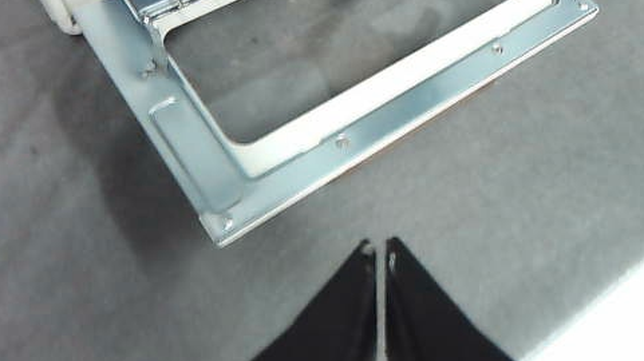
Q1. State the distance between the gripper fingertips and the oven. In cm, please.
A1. 29.1 cm

